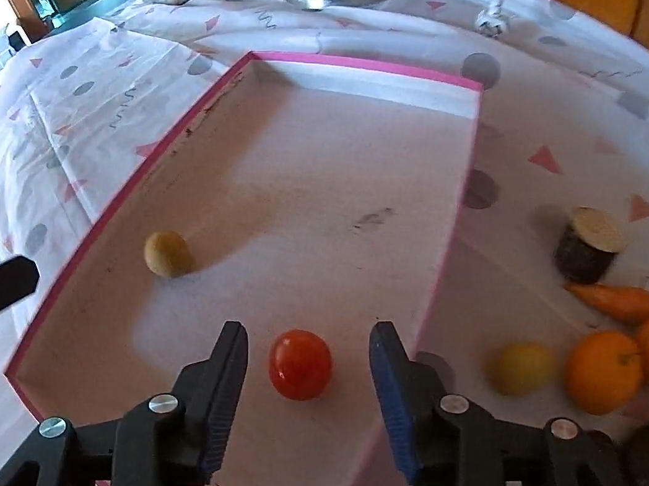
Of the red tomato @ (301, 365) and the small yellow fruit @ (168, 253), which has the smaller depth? The red tomato.
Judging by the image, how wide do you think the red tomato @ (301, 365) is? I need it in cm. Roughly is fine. 3cm.
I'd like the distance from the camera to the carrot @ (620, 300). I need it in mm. 152mm.
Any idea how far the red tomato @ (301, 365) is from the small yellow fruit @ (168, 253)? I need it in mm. 97mm.
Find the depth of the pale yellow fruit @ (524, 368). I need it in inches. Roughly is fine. 5in.
